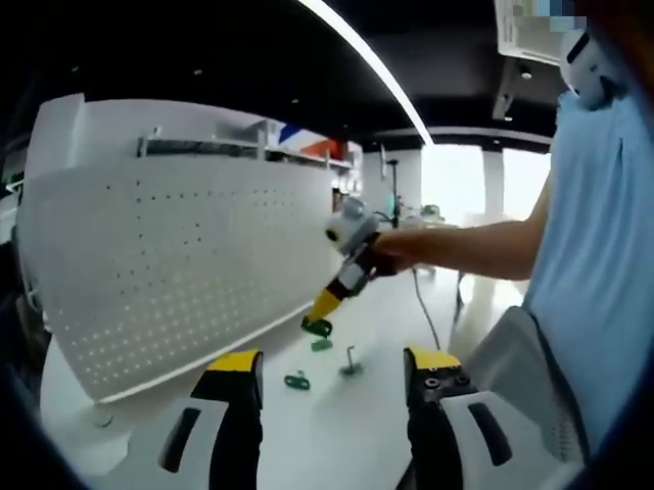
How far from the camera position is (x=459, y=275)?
784mm

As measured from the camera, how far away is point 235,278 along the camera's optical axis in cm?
39.0

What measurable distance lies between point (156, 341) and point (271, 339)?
0.246m

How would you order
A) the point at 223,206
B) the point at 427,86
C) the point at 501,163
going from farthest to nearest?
the point at 501,163 > the point at 427,86 > the point at 223,206

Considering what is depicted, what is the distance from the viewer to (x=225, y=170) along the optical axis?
13.42 inches

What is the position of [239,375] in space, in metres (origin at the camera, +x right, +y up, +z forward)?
(-0.041, -0.056, 0.079)

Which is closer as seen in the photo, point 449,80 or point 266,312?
point 266,312

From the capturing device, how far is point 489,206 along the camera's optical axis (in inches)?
161.91

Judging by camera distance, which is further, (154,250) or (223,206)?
(223,206)

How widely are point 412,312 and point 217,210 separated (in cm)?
51.3

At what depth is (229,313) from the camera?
383 millimetres

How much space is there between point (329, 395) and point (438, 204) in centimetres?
543.9

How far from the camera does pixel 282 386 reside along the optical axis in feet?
0.982

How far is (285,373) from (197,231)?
0.286 m

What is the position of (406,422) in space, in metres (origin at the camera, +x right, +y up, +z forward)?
(0.105, -0.239, 0.217)

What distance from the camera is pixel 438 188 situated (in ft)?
15.642

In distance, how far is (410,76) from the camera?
2.329m

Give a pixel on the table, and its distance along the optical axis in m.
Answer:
(337, 428), 0.219 m
